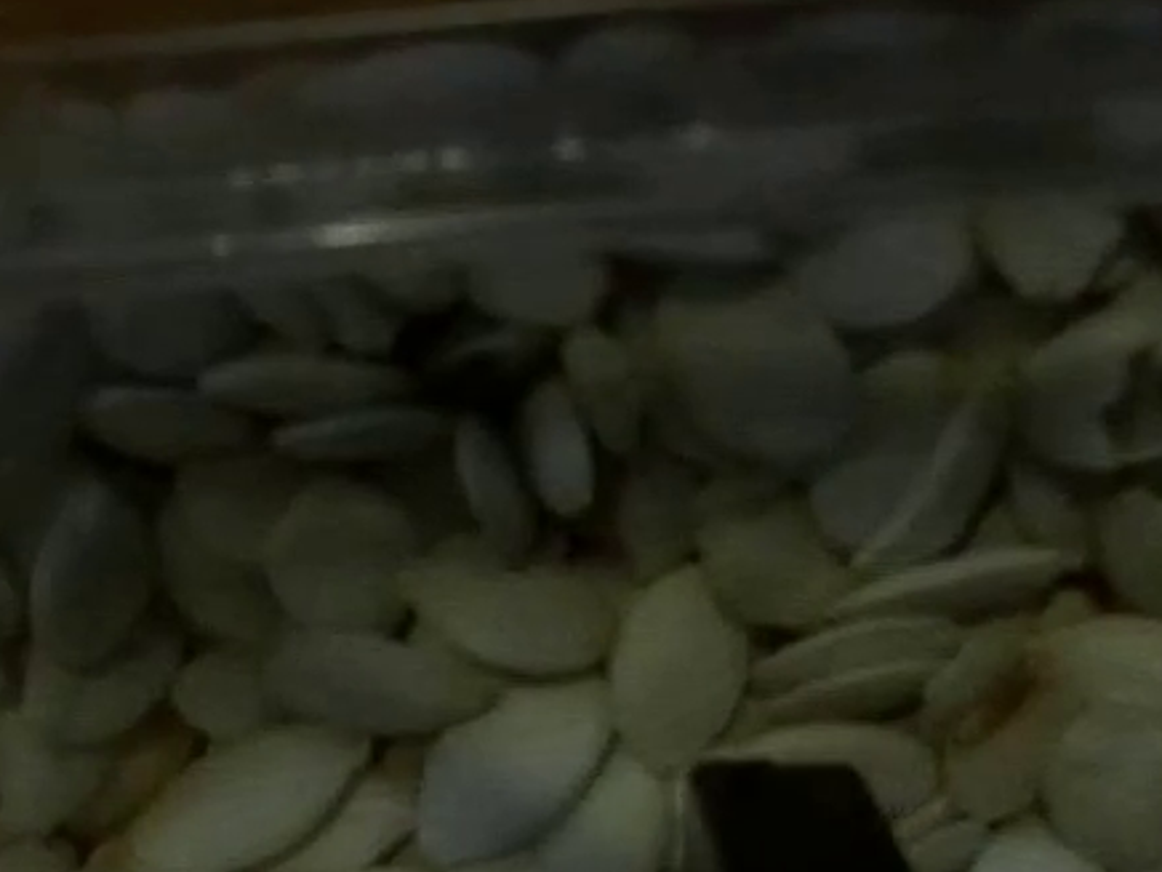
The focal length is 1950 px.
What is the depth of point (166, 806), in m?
0.176
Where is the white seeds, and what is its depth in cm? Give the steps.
Position in the image: (518, 766)
Edge pixels: (420, 831), (609, 717)
Size in pixels = sqrt((609 - 420)^2 + (831 - 717)^2) = 221 px
True size: about 2.0 cm
Depth = focal length * true size / size in pixels = 1950 * 2.0 / 221 = 17.6 cm
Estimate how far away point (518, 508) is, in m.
0.161
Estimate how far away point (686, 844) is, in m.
0.166
